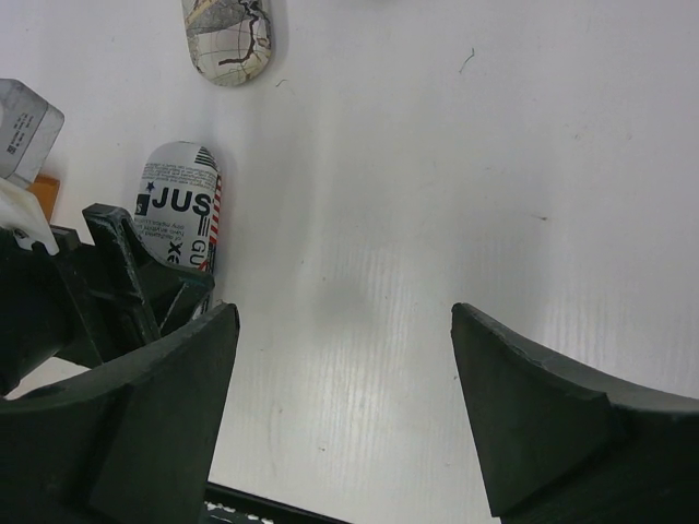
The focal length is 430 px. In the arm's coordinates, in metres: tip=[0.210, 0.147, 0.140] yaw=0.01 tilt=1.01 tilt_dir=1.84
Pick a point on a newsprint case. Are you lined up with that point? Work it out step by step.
Newsprint case: at (181, 207)
Going straight down, the gripper lands at: (422, 304)
Error right in the picture ≈ -0.165 m
Error up in the picture ≈ 0.068 m
Picture right, in the arm's axes = (cos(yaw), sin(yaw)) = (cos(0.01), sin(0.01)) = (1.000, 0.010)
Picture up, in the arm's axes = (-sin(yaw), cos(yaw)) = (-0.010, 1.000)
Move = error right · picture right + error up · picture up = -0.165 · (1.000, 0.010) + 0.068 · (-0.010, 1.000) = (-0.166, 0.066) m
Goal = tip + move = (0.210, 0.147) + (-0.166, 0.066) = (0.044, 0.213) m
Length of the move = √((-0.166)² + 0.066²) = 0.179 m
Lined up (within 0.02 m)? 0.179 ≥ 0.02, so no
